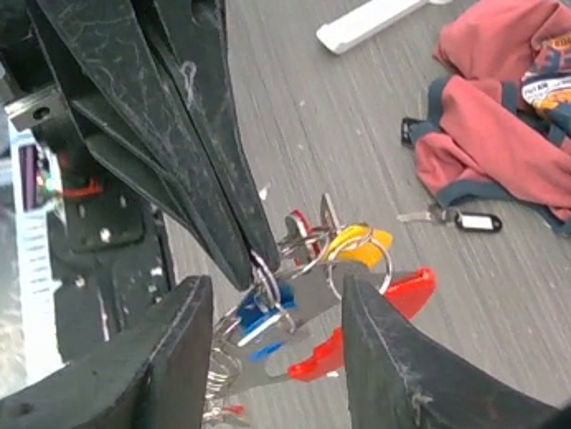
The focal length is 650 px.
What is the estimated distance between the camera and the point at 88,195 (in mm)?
623

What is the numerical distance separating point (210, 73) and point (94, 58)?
31 mm

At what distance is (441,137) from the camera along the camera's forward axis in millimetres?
639

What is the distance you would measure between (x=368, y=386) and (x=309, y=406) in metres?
0.470

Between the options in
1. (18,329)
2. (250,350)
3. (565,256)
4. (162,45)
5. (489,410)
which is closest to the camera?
(489,410)

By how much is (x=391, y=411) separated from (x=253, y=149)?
60.1 cm

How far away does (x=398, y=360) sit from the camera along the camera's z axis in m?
0.093

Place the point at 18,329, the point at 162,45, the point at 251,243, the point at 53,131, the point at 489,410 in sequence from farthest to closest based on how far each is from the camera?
1. the point at 18,329
2. the point at 53,131
3. the point at 251,243
4. the point at 162,45
5. the point at 489,410

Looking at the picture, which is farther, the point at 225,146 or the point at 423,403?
the point at 225,146

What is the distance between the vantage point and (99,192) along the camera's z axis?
0.626 m

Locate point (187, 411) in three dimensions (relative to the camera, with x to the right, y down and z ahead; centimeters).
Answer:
(-1.6, 3.3, 10.8)

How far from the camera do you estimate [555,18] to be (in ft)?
2.089

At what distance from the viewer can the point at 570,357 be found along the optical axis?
1.901 feet

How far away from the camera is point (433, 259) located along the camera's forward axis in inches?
24.42

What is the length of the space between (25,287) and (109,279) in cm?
7.6

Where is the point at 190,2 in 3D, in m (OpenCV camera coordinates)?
(-0.025, -0.055, 0.167)

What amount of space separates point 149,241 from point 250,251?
1.431 feet

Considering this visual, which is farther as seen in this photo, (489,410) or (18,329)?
(18,329)

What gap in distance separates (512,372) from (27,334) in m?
0.428

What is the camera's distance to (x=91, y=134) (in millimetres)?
218

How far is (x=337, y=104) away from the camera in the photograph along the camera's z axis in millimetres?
704

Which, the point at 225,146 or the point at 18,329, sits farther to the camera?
the point at 18,329

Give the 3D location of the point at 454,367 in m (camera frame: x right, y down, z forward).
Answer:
(0.024, 0.021, 0.091)
